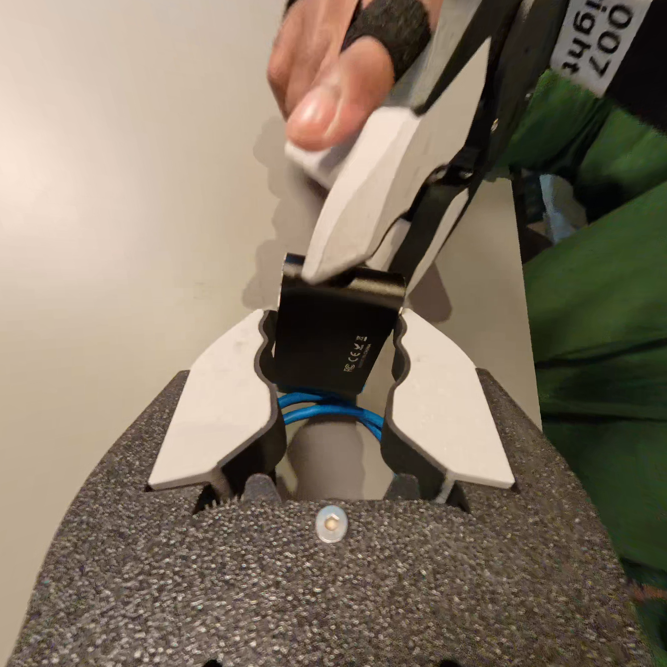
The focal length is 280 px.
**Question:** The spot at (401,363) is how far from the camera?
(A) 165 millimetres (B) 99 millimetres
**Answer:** (B)

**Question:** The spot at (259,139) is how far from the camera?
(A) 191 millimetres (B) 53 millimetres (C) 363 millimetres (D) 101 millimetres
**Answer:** (A)

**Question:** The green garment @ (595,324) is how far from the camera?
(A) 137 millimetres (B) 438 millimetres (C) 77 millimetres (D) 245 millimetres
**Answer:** (D)

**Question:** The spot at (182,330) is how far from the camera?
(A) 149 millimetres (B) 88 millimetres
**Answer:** (A)

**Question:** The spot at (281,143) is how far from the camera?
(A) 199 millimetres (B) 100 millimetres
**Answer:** (A)

